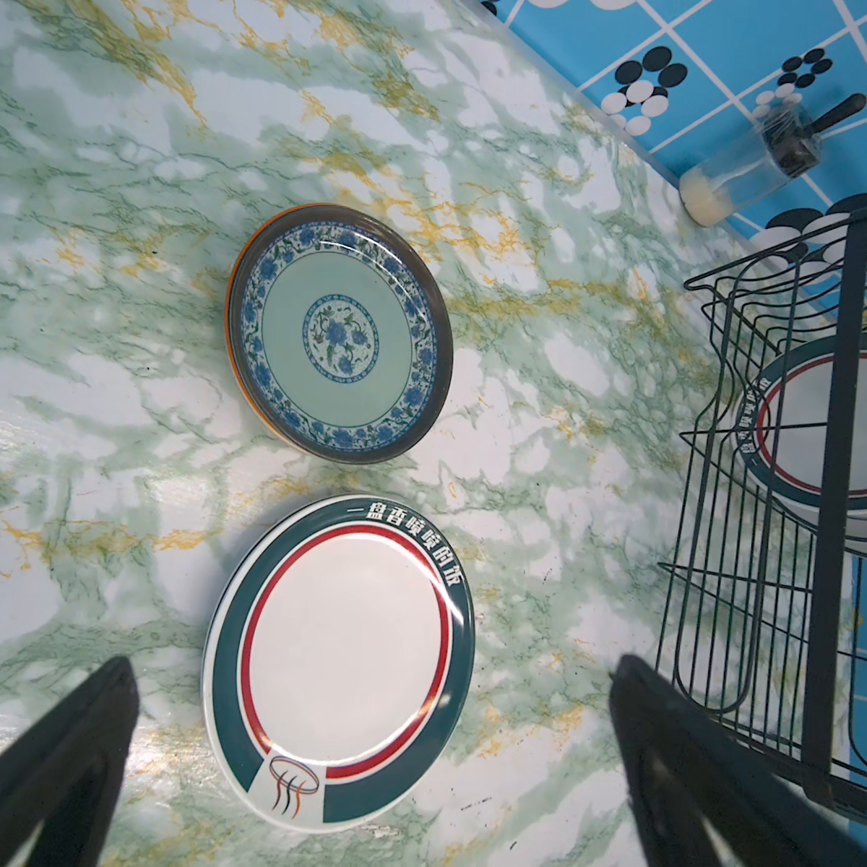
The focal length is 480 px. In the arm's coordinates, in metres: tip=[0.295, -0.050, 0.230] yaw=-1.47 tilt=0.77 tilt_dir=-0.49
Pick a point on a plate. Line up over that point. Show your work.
Plate: at (343, 627)
Going straight down, the gripper lands at: (187, 549)
Error right in the image ≈ 0.100 m
Error up in the image ≈ -0.052 m
Image right, in the arm's axes = (cos(yaw), sin(yaw)) = (cos(-1.47), sin(-1.47)) = (0.101, -0.995)
Image up, in the arm's axes = (-sin(yaw), cos(yaw)) = (0.995, 0.101)
Move = error right × image right + error up × image up = 0.100 × (0.101, -0.995) + (-0.052) × (0.995, 0.101) = (-0.042, -0.105) m
New position = tip + move = (0.295, -0.050) + (-0.042, -0.105) = (0.253, -0.155) m
Distance to move = √((-0.042)² + (-0.105)²) = 0.113 m
Lined up before the move (within 0.02 m)? 0.113 ≥ 0.02, so no
